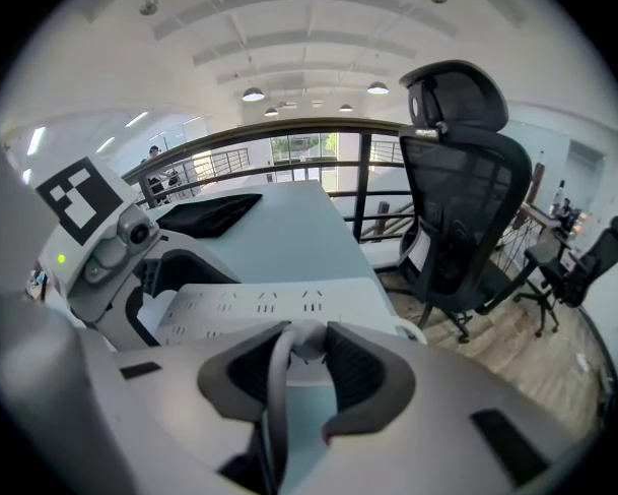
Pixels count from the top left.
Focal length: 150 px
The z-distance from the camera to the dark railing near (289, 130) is 63 cm.
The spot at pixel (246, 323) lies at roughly 13 cm from the camera.
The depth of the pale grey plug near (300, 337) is 9 cm.
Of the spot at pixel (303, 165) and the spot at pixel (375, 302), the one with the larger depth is the spot at pixel (303, 165).
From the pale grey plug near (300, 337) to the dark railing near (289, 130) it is 83 cm.
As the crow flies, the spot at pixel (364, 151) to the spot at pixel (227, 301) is 91 cm.
